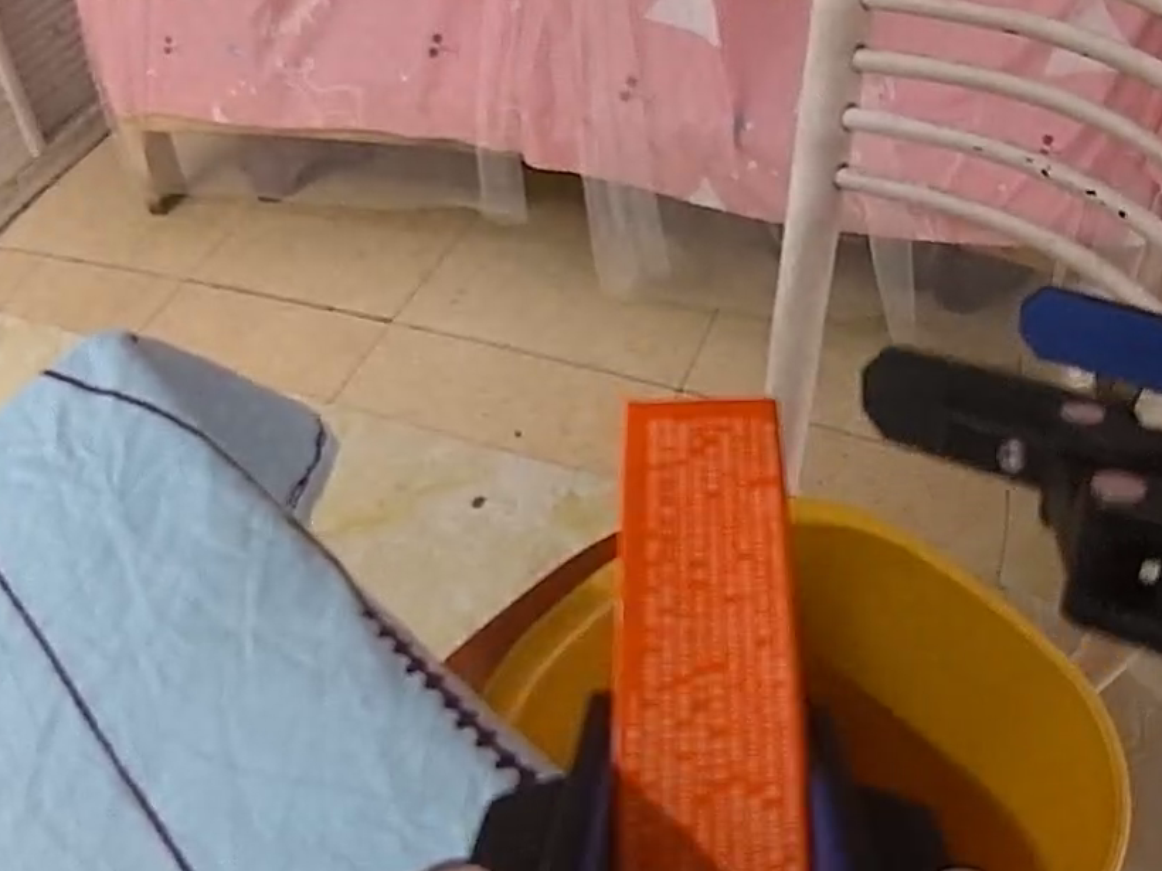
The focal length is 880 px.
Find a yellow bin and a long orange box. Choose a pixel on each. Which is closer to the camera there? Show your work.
Yellow bin: pixel (1036, 704), depth: about 33.9 cm
Long orange box: pixel (714, 704), depth: about 10.6 cm
Compare the depths: 10.6 < 33.9
Answer: long orange box
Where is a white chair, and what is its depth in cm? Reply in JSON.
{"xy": [848, 54], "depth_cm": 40.7}
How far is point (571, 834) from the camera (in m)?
0.09
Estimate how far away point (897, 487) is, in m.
1.18
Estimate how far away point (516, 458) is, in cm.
119.1
